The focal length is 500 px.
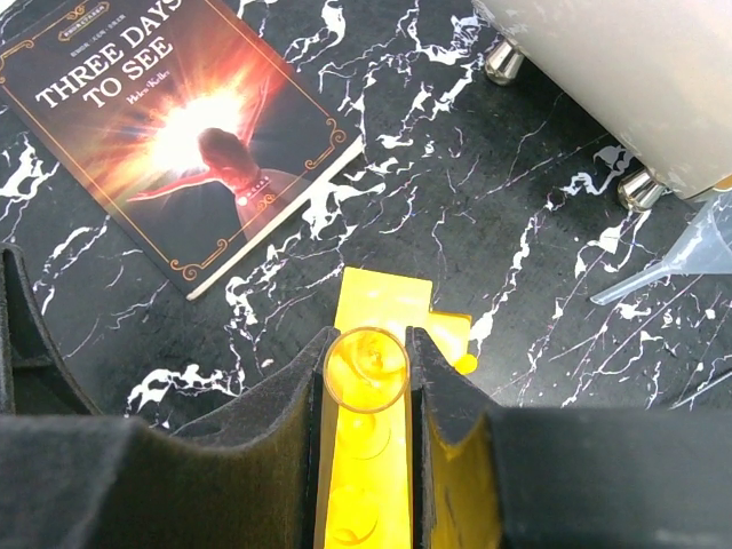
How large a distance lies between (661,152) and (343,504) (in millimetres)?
220

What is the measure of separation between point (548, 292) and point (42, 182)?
1.067ft

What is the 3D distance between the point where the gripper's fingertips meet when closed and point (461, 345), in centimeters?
13.5

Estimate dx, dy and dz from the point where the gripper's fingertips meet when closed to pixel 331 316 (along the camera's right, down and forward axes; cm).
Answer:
(-2.2, 0.6, 15.3)

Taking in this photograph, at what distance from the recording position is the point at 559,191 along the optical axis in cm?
32.5

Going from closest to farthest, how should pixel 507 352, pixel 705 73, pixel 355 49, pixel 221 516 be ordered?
1. pixel 221 516
2. pixel 705 73
3. pixel 507 352
4. pixel 355 49

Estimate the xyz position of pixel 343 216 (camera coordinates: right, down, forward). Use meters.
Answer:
(-0.014, -0.037, 0.319)

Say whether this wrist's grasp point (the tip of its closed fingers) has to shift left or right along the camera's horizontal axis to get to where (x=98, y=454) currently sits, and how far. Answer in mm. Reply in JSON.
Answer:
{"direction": "left", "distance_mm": 20}

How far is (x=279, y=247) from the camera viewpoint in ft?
1.027

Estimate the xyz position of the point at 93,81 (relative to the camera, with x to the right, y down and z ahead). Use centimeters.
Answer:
(-17.5, -12.4, 33.0)

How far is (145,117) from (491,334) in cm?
25.7

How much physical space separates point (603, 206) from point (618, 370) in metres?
0.108

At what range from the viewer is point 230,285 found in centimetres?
30.7

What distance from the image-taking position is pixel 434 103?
34.0cm

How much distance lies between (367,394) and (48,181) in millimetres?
293

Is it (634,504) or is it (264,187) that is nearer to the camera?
(634,504)

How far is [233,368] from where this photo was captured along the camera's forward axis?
29.5 cm

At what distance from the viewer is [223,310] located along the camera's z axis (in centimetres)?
30.3

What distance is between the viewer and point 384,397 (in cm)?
12.5

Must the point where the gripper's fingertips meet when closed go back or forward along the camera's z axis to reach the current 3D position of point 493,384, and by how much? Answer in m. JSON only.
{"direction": "forward", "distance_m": 0.144}

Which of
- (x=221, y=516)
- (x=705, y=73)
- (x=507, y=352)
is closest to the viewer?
(x=221, y=516)

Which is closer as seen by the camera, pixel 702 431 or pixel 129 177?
pixel 702 431

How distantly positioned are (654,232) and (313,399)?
302 mm

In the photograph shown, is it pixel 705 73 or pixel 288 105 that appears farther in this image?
pixel 288 105

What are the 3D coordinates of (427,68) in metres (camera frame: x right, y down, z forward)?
(0.043, -0.145, 0.347)

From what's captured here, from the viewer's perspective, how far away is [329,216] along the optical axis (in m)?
0.318

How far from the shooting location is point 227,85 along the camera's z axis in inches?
12.78
